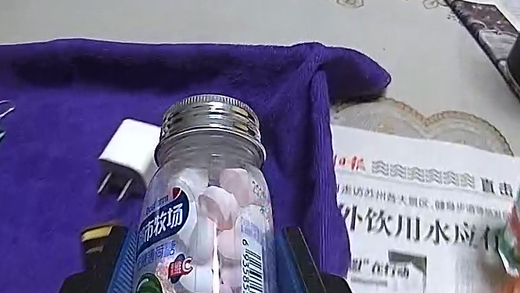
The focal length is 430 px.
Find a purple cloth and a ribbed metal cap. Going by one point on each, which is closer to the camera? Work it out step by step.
Purple cloth: pixel (6, 246), depth: about 21.1 cm
Ribbed metal cap: pixel (198, 112), depth: about 12.0 cm
Comparison: 12.0 < 21.1
Answer: ribbed metal cap
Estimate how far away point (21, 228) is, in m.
0.218
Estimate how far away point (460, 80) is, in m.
0.272
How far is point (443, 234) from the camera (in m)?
0.200
